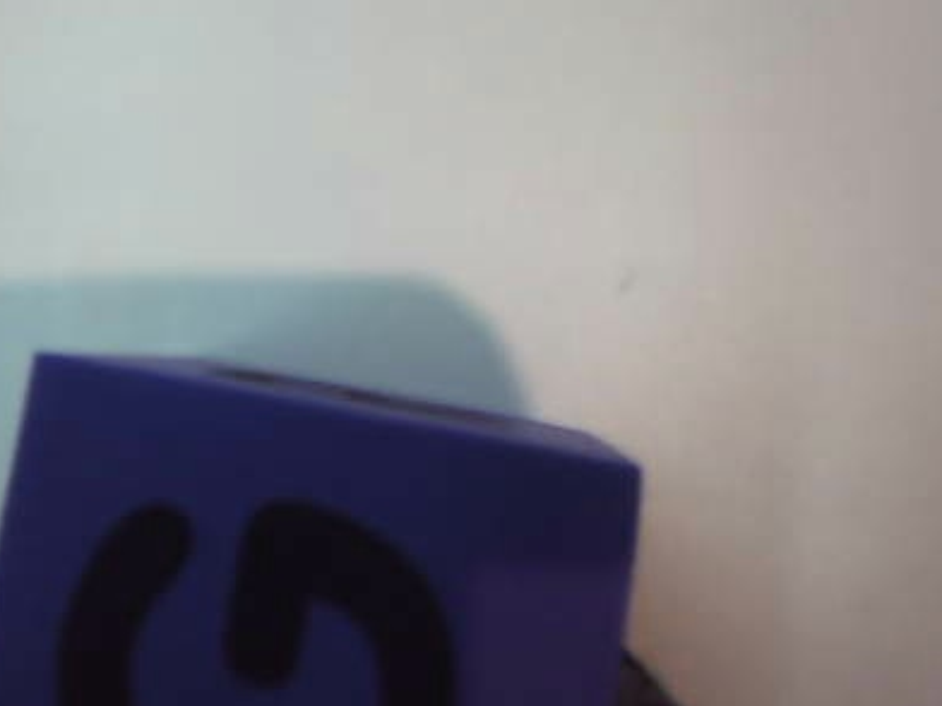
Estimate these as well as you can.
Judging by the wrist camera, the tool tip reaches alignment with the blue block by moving up.
